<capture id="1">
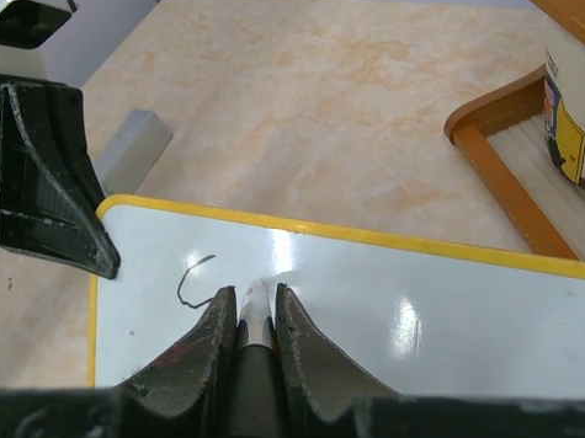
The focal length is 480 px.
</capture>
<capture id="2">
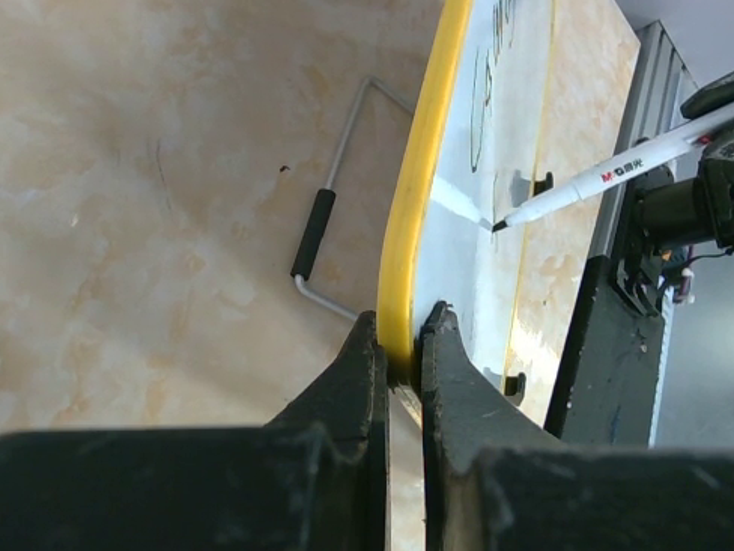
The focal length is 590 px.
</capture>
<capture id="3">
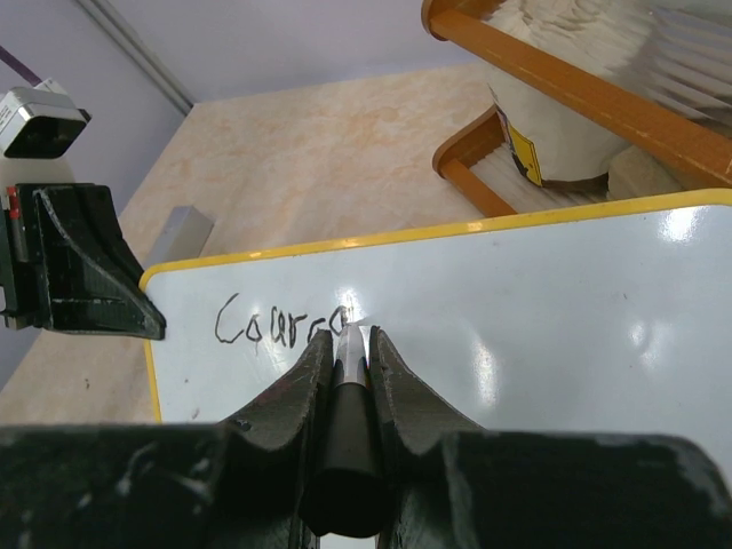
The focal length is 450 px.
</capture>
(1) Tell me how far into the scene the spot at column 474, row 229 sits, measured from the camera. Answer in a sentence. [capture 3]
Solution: It's 0.200 m away.
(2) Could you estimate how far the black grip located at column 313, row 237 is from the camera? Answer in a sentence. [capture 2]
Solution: I'd say 0.305 m.
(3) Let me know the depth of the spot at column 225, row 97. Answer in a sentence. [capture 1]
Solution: It's 0.596 m away.
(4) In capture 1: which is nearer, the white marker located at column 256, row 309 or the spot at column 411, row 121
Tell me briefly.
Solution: Closer: the white marker located at column 256, row 309
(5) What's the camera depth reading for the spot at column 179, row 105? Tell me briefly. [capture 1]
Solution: About 0.622 m from the camera.
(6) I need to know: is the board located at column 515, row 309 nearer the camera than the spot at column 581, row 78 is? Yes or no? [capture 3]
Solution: yes
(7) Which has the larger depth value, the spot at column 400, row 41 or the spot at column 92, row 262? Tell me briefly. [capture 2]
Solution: The spot at column 400, row 41, by depth.
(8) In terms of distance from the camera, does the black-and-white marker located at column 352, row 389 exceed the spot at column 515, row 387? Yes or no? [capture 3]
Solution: no
